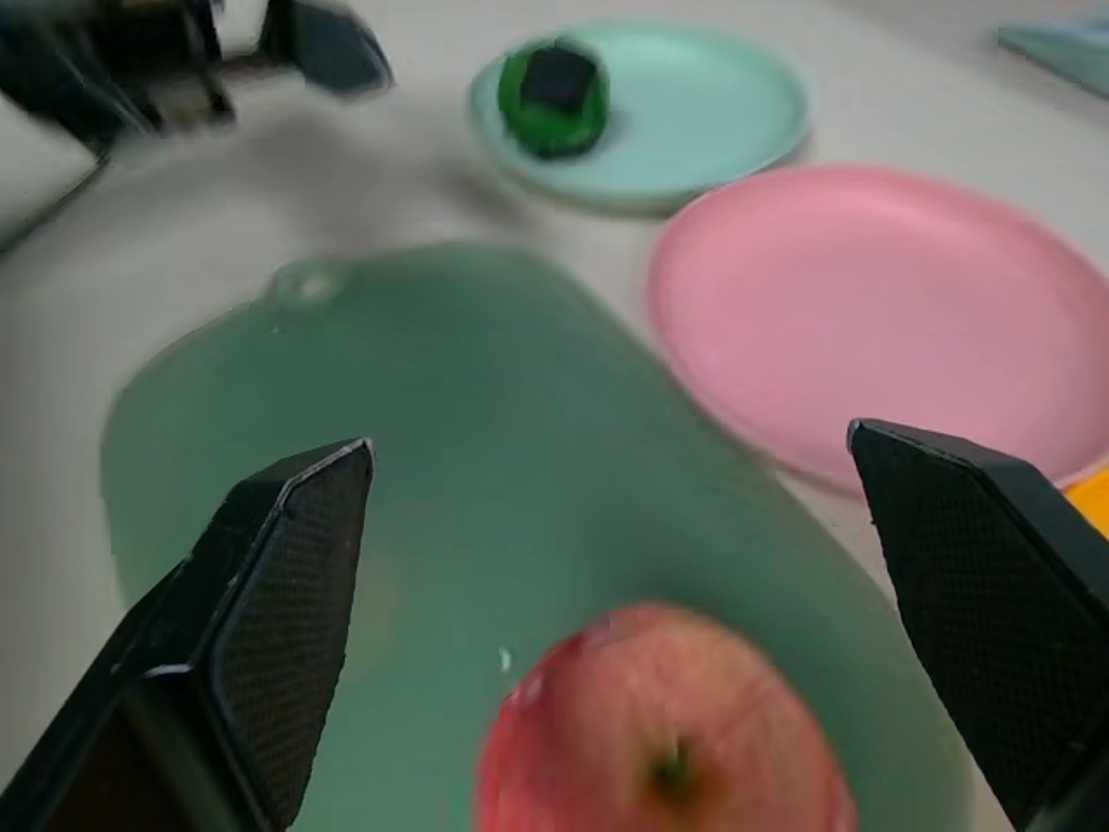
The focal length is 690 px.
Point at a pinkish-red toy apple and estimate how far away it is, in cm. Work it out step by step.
Location: (652, 723)
Edges: (498, 717), (813, 717)
Span in the image = 813 - 498 = 315 px
Real span ≈ 7.1 cm
Distance = focal length · real span / span in the image = 690 · 7.1 / 315 = 15.6 cm
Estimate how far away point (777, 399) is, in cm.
27.8
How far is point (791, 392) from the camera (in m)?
0.28
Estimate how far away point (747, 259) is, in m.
0.33
